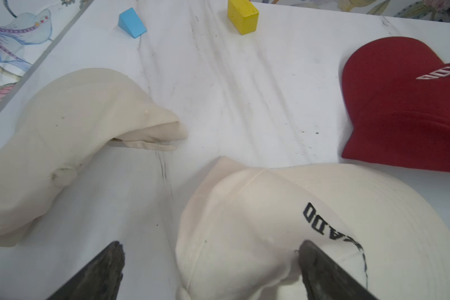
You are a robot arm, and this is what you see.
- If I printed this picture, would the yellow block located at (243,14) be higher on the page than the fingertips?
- Yes.
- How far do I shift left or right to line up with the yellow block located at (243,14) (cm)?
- To line the gripper up with the yellow block located at (243,14), it needs to move 5.2 cm to the right.
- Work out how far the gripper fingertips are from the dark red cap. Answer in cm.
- Distance from the claw tips to the dark red cap is estimated at 24.6 cm.
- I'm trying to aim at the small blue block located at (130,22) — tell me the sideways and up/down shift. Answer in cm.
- Pointing the fingers straight at the small blue block located at (130,22) calls for a shift of 14.0 cm to the left and 12.1 cm up.
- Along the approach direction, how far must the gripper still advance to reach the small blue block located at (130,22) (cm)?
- The axial distance from the jaws to the small blue block located at (130,22) is 31.3 cm.
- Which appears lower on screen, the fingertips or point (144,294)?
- Point (144,294) is lower in the picture.
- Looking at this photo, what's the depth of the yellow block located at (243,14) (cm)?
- In this image, the depth of the yellow block located at (243,14) is roughly 30.9 cm.
